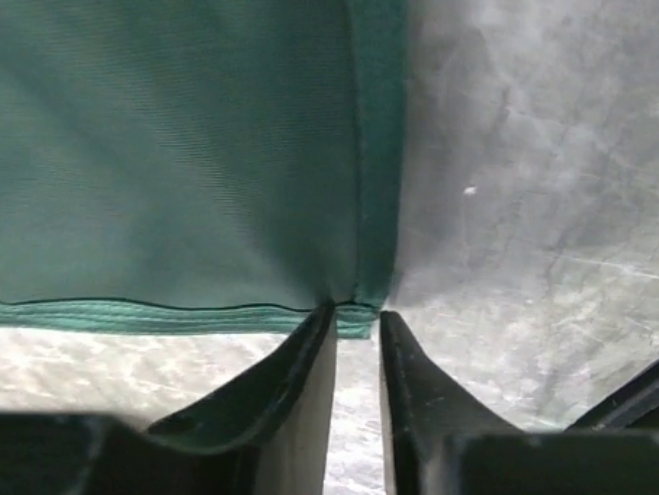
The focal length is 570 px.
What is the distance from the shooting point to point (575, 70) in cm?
9.1

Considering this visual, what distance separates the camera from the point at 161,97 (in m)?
0.104

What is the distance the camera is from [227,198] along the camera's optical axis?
12.4 cm

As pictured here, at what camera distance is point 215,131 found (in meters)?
0.109

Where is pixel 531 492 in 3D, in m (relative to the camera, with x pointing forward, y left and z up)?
(0.037, -0.014, -0.016)

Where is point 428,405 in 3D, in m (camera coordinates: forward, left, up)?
(0.087, -0.016, -0.025)

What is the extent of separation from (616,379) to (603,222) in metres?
0.087

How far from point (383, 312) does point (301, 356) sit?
34 mm

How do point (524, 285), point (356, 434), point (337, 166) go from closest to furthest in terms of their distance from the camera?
point (337, 166) → point (524, 285) → point (356, 434)

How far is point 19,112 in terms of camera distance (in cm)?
11.1

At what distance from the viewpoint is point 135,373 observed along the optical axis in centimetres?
20.9

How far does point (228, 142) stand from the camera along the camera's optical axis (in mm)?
111

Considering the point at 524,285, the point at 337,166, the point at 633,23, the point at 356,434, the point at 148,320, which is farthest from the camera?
the point at 356,434

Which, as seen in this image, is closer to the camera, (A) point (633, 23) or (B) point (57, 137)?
(A) point (633, 23)

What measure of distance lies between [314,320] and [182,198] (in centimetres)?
4.7

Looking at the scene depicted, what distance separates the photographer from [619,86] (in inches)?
3.64

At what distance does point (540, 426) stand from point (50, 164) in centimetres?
10.7

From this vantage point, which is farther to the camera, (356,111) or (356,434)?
(356,434)

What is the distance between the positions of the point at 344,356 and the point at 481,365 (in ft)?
0.146

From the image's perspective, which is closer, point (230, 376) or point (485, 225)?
point (230, 376)

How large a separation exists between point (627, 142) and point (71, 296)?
0.482 ft

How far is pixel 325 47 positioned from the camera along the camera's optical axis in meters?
0.092

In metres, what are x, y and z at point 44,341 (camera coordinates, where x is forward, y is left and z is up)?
(0.194, 0.093, -0.031)
